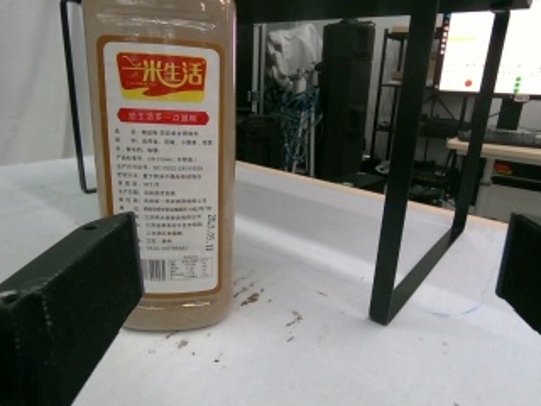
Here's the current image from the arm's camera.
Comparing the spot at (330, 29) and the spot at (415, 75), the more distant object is the spot at (330, 29).
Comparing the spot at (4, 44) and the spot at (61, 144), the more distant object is the spot at (61, 144).
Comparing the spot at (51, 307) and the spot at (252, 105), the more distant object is the spot at (252, 105).
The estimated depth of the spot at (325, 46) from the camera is 2.39 meters.
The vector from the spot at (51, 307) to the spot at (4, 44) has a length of 1.94 meters.
